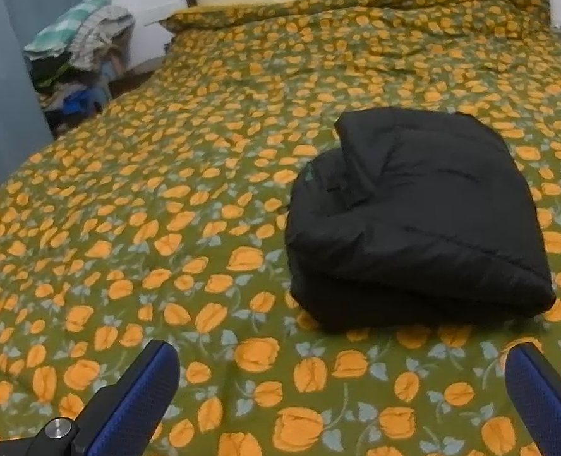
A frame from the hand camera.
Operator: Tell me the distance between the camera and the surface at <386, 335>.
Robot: 392 mm
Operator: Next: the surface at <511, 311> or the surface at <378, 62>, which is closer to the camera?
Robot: The surface at <511, 311>
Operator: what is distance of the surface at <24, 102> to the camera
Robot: 1569 mm
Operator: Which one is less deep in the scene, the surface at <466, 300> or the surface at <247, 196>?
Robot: The surface at <466, 300>
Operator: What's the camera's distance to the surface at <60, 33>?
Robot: 1685 mm
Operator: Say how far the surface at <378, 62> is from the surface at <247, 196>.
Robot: 807 mm
